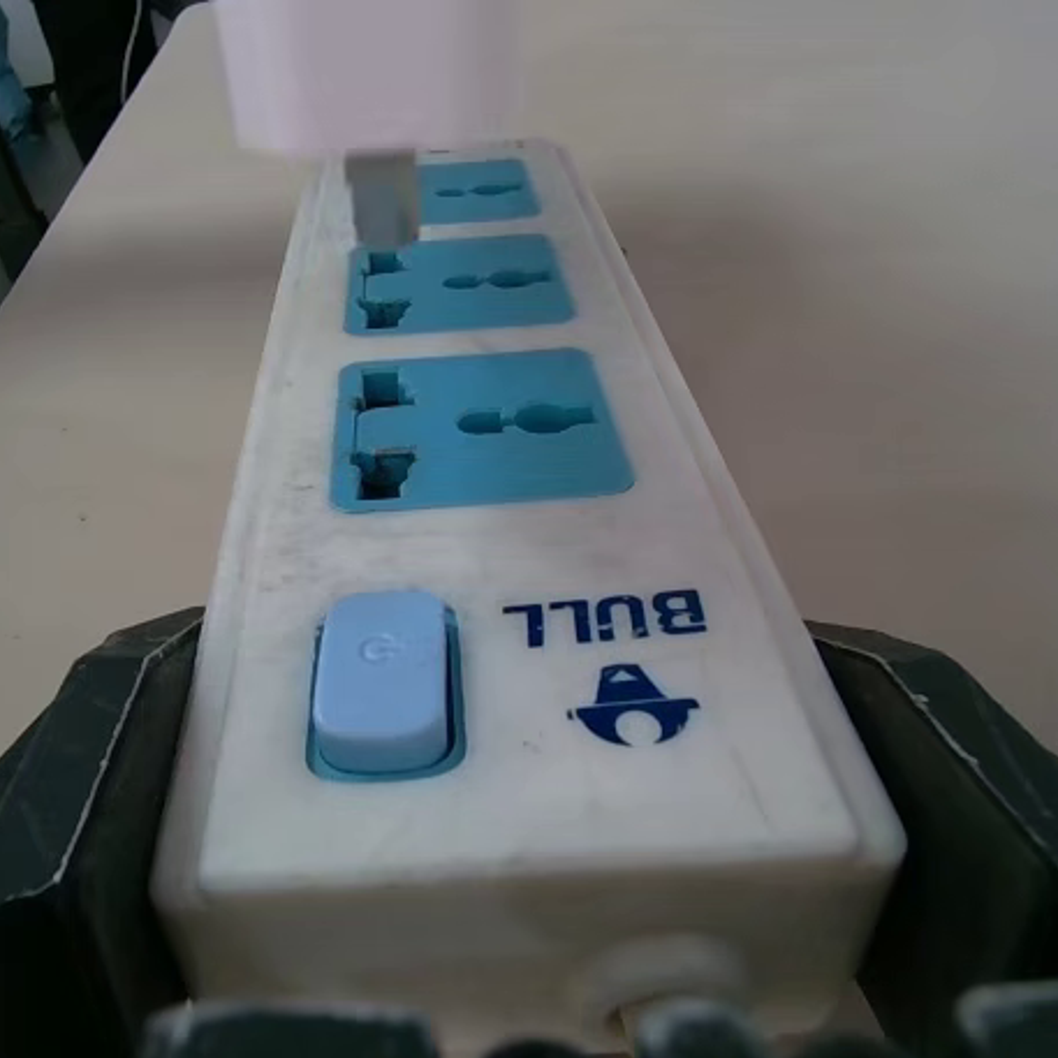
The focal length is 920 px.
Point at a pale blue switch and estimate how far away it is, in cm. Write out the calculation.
Location: (380, 718)
Edge pixels: (316, 682), (445, 682)
Apparent span = 445 - 316 = 129 px
Real span ~ 1.0 cm
Depth = focal length * real span / apparent span = 920 * 1.0 / 129 = 7.1 cm
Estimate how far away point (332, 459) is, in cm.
9.8
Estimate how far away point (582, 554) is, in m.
0.083
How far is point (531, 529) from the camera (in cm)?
8.7
